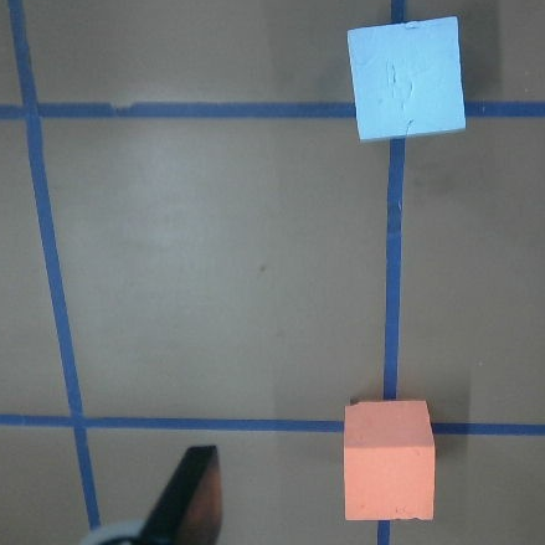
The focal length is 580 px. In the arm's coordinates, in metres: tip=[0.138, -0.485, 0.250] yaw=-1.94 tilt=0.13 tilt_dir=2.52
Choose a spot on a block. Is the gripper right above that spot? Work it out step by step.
Block: at (405, 63)
Going straight down, the gripper lands at: (377, 244)
Error right in the picture: about 0.015 m
Error up in the picture: about 0.116 m
Picture right, in the arm's axes = (cos(yaw), sin(yaw)) = (cos(-1.94), sin(-1.94)) = (-0.361, -0.933)
Picture up, in the arm's axes = (-sin(yaw), cos(yaw)) = (0.933, -0.361)
Move = error right * picture right + error up * picture up = 0.015 * (-0.361, -0.933) + 0.116 * (0.933, -0.361) = (0.103, -0.056) m
New position = tip + move = (0.138, -0.485) + (0.103, -0.056) = (0.241, -0.541) m
Length of the move = sqrt(0.103^2 + (-0.056)^2) = 0.117 m
Lined up (within 0.02 m)? 0.117 >= 0.02, so no
